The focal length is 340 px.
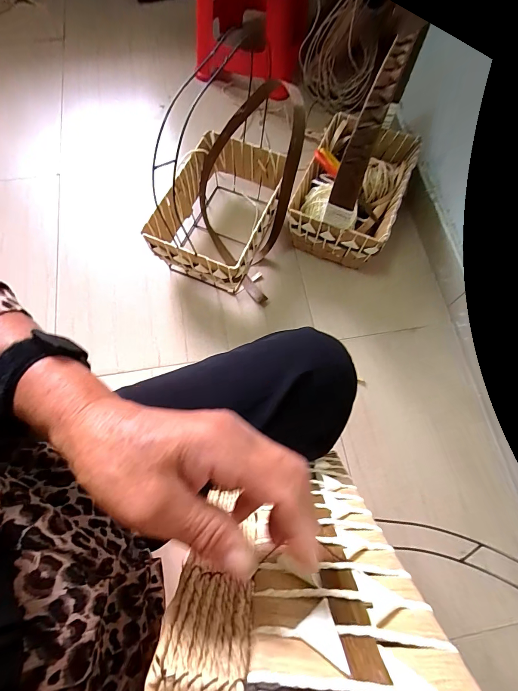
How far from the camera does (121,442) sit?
168mm

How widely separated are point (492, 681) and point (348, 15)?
1.56 m

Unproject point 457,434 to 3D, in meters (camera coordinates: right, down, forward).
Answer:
(0.445, 0.200, 0.759)

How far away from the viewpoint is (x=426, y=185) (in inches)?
34.22

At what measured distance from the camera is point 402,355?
81.2cm

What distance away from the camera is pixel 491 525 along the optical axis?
679 mm

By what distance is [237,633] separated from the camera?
179mm

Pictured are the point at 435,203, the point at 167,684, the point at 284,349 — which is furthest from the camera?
the point at 435,203

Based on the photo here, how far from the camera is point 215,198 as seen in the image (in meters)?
0.96

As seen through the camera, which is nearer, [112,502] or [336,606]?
[112,502]

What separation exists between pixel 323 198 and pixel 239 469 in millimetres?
745

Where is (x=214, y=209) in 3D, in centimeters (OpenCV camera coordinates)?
(-12.7, -39.2, 97.8)

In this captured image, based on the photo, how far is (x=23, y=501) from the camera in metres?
0.24

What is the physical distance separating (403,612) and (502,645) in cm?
70.9

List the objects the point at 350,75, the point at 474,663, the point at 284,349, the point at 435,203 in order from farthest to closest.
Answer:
the point at 350,75 → the point at 435,203 → the point at 474,663 → the point at 284,349

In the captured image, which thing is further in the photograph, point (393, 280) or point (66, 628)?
point (393, 280)

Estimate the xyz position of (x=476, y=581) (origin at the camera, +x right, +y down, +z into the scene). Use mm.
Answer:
(411, 447, 641)

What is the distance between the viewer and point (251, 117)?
1105 mm

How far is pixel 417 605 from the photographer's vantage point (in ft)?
0.63

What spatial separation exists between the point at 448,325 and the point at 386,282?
18.4cm

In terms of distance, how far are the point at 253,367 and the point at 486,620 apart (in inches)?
28.26

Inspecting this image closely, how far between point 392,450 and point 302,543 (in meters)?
0.65

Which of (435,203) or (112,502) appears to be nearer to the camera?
(112,502)
